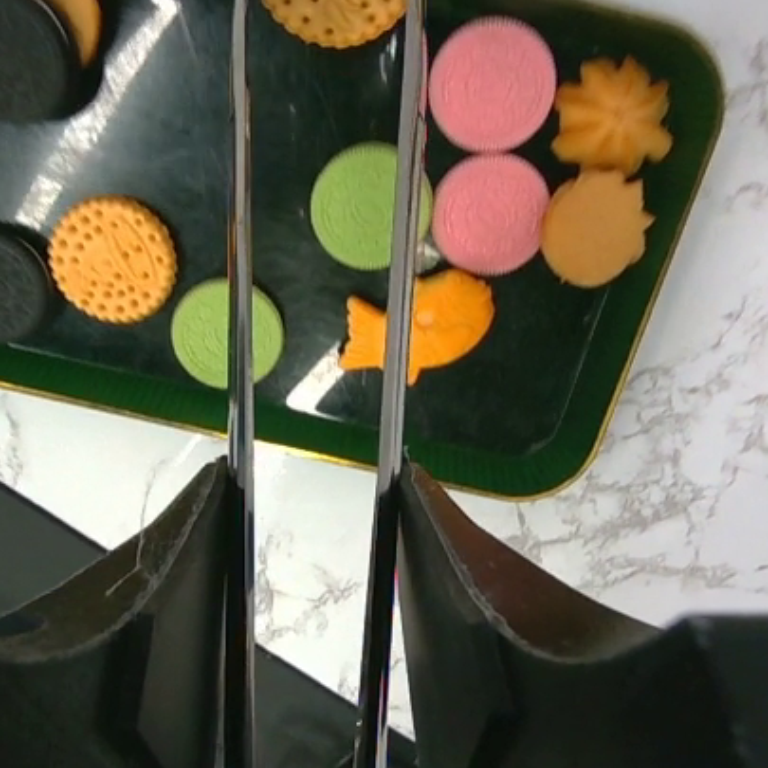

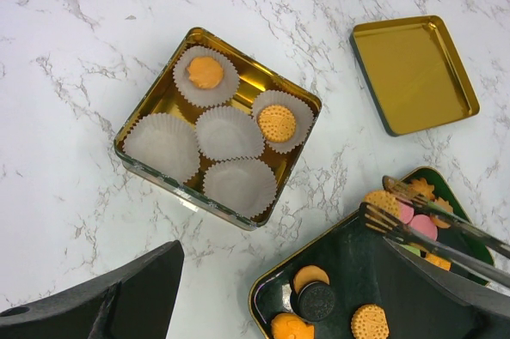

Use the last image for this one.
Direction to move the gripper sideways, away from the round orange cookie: left.
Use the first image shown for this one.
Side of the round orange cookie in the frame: left.
